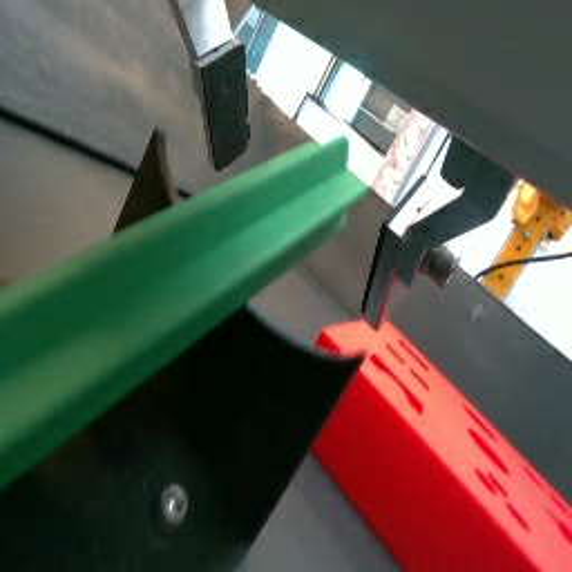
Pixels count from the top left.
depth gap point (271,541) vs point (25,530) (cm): 5.7
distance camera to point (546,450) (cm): 43.0
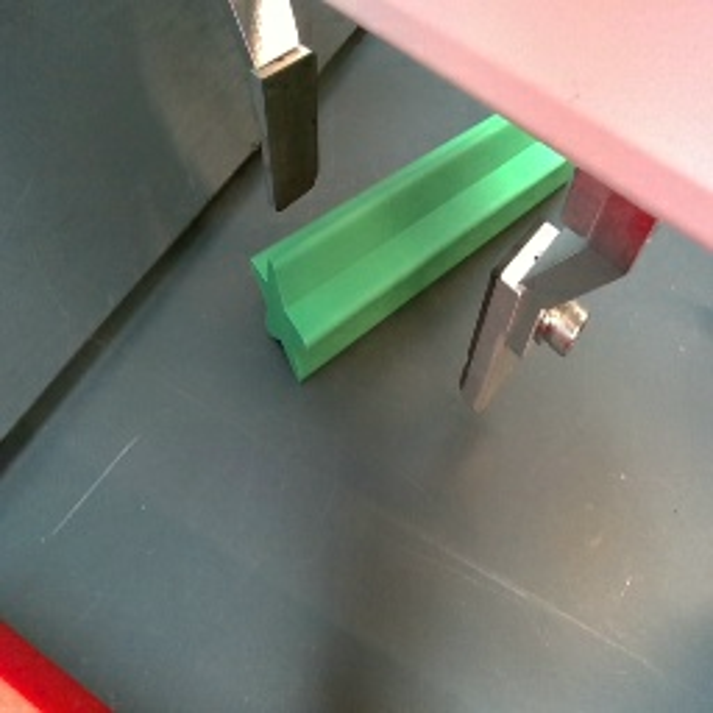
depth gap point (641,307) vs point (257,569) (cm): 4.9
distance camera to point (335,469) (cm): 13.2
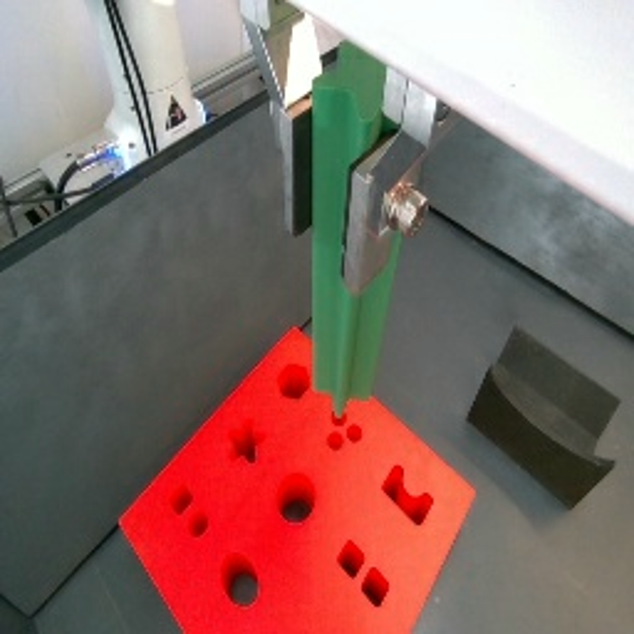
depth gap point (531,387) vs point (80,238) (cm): 8.5
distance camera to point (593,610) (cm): 34.8
